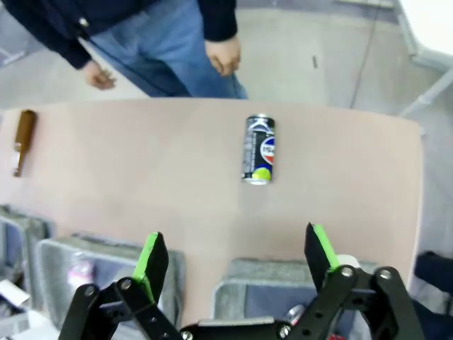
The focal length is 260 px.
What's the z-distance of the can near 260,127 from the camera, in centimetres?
About 41.9 centimetres.

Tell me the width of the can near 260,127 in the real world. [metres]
About 0.048 metres.

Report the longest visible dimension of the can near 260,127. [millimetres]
About 117 millimetres.

